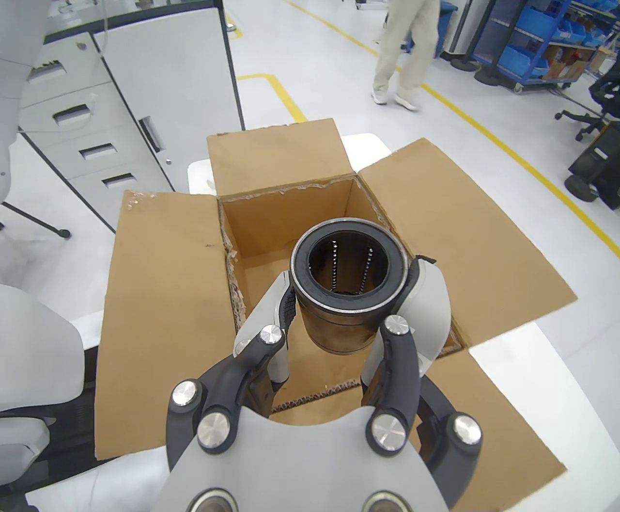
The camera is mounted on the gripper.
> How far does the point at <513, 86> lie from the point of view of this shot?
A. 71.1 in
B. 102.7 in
B
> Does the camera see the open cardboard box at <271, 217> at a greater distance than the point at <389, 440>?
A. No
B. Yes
B
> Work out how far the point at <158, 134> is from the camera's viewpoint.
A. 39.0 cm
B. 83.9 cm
B
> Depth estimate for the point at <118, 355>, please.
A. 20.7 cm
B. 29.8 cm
A
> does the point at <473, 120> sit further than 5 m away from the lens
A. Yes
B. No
B
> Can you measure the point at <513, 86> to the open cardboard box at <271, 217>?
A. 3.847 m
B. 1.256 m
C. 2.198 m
A
